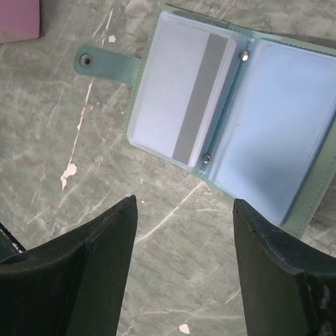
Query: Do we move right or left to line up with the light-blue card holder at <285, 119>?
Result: right
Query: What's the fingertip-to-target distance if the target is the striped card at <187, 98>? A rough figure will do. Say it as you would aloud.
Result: three inches
